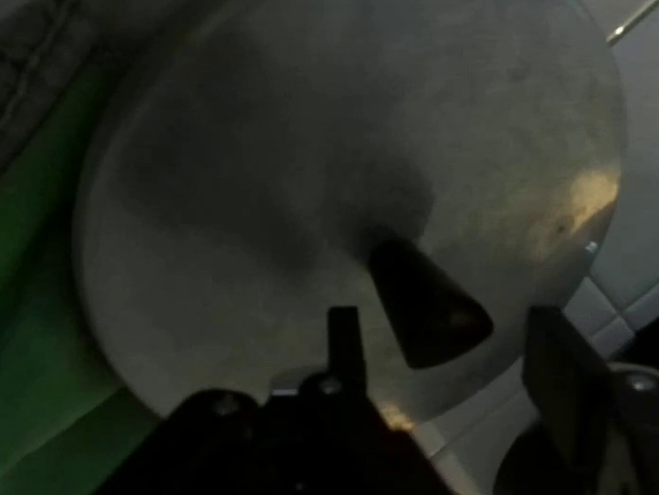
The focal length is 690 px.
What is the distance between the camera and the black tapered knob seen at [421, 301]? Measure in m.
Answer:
Approx. 0.158 meters.
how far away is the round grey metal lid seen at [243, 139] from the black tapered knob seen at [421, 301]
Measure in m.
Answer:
Approx. 0.054 meters.
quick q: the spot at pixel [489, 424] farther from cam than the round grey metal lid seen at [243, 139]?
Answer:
Yes.
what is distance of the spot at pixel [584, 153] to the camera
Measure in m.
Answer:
Approx. 0.181 meters.
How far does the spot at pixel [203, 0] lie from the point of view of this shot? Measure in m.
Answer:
Approx. 0.149 meters.
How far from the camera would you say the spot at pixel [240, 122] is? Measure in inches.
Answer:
Approx. 6.0 inches.
